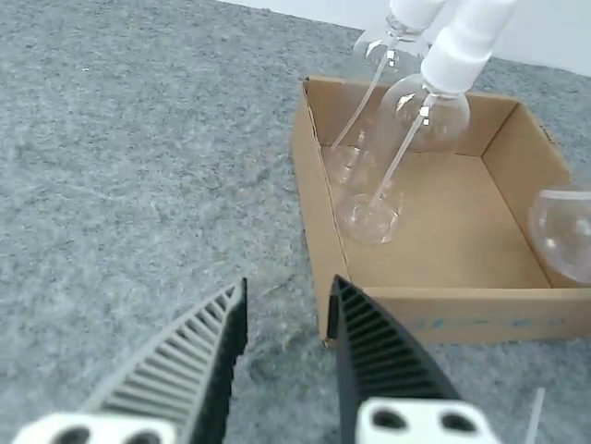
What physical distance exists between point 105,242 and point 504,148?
0.273 m

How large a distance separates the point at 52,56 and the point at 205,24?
0.131m

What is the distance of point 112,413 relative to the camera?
3.05 inches

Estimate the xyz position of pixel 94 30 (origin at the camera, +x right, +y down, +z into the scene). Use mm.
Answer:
(-159, -155, 333)

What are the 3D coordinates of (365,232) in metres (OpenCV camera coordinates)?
(0.044, 0.005, 0.255)

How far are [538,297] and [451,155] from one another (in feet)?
0.537

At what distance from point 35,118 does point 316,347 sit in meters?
0.223

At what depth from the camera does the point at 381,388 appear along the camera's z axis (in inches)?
3.25

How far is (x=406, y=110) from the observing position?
186mm

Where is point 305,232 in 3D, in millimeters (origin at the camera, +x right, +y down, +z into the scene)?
(7, 5, 248)

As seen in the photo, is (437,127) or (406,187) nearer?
(437,127)

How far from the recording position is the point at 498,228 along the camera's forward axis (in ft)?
0.923

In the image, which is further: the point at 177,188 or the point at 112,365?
the point at 177,188

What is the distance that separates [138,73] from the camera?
310 millimetres

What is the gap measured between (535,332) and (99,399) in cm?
21.4

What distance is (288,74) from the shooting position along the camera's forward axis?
349mm

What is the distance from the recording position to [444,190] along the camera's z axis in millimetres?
295

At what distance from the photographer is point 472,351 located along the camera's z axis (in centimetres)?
22.1

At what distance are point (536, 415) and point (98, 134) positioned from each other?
0.292m

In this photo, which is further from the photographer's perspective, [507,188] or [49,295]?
[507,188]

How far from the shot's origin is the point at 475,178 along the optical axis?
30.9 cm
